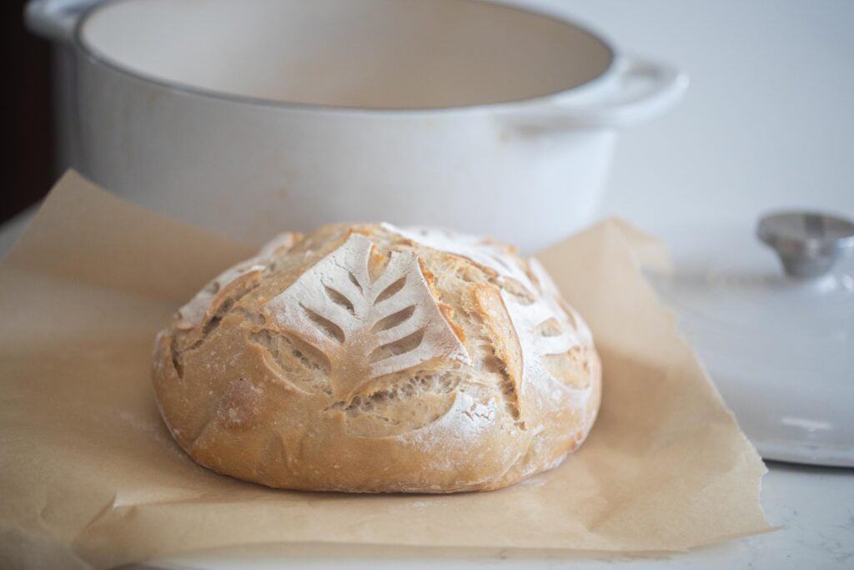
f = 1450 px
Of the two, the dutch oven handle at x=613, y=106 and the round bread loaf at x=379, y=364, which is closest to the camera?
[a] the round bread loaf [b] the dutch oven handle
a
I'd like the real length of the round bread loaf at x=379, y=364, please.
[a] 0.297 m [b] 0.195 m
b
